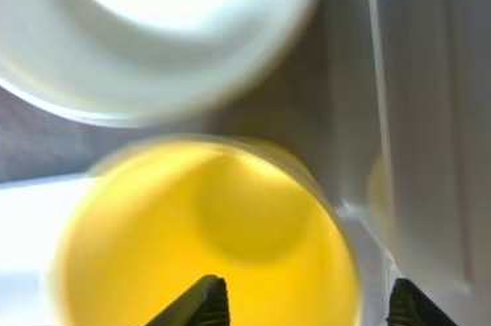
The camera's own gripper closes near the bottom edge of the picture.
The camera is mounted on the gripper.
> Where is the yellow cup left-right relative to the gripper fingers, and how far? Report lengths in millimeters. Reply in plain English.
Just about 42 mm to the left.
> What is the distance between the camera and the yellow cup? Report lengths in millimeters. Reply in plain English.
The camera is 184 mm from the yellow cup.
